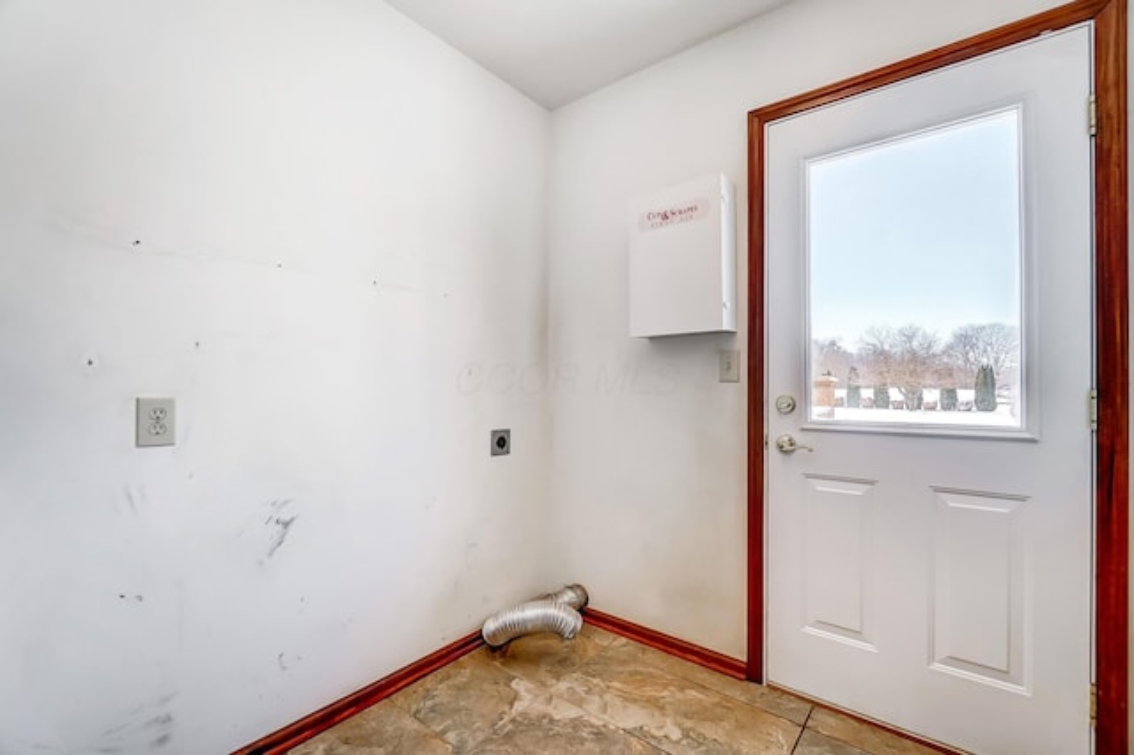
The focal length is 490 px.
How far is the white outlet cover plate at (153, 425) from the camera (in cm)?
129.0
